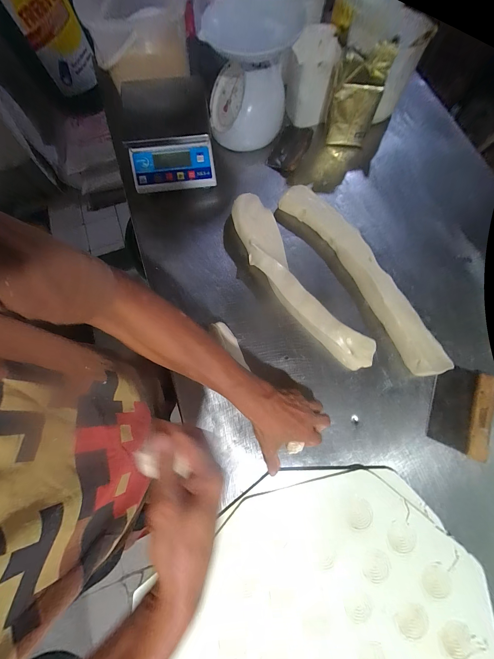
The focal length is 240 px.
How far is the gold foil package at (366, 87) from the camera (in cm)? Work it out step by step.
Endpoints: (378, 42), (343, 146)
Real size ≈ 24.4 cm
Size in pixels = √((378 - 343)² + (146 - 42)²) = 110 px
Distance from the camera = focal length × real size / size in pixels = 240 × 24.4 / 110 = 53.2 cm
